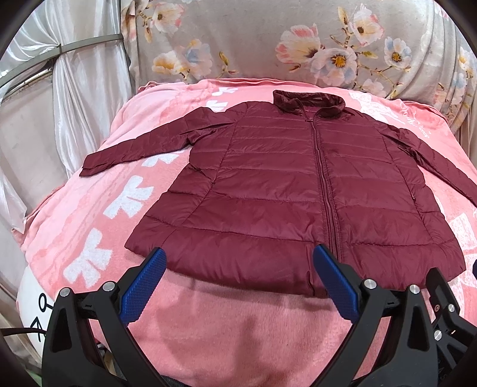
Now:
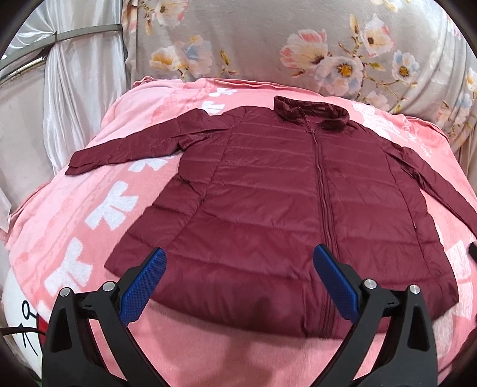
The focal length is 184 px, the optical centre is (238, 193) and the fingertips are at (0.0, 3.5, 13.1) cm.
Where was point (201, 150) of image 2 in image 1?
[209, 142]
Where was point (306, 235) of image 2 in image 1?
[307, 204]
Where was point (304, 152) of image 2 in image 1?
[303, 138]
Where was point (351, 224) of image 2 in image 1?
[349, 195]
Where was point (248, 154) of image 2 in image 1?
[252, 143]
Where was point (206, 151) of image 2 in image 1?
[213, 144]
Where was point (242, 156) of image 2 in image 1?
[247, 144]
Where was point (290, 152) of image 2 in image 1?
[290, 138]
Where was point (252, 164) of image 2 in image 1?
[255, 151]
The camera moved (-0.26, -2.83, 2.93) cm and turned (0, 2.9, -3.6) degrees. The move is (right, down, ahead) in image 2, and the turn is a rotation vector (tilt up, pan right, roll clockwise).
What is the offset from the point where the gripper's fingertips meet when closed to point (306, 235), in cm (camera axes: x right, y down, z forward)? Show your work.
Match in image 1: (307, 204)
Lens distortion: too large to triangulate
Depth ≈ 19.3 cm
Right of the camera ≈ 7.6 cm
Down from the camera ≈ 4.8 cm
From the fingertips = (right, down, depth) - fingertips = (7.6, 4.8, 19.3) - (0.0, 3.5, 13.1) = (7.6, 1.3, 6.2) cm
Would the fingertips close on that exact spot? no
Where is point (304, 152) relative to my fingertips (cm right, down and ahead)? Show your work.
Match in image 1: (303, 138)
Lens distortion: small
With the camera's turn undone = (303, 138) rotated by (0, -2.9, 3.6) degrees = (296, 143)
Disparity in y = 143 - 152 = -9 px, too small to triangulate
Depth ≈ 33.3 cm
Right of the camera ≈ 12.8 cm
Down from the camera ≈ -7.8 cm
From the fingertips = (right, down, depth) - fingertips = (12.8, -7.8, 33.3) - (0.0, 3.5, 13.1) = (12.8, -11.3, 20.2) cm
Would the fingertips close on that exact spot? no
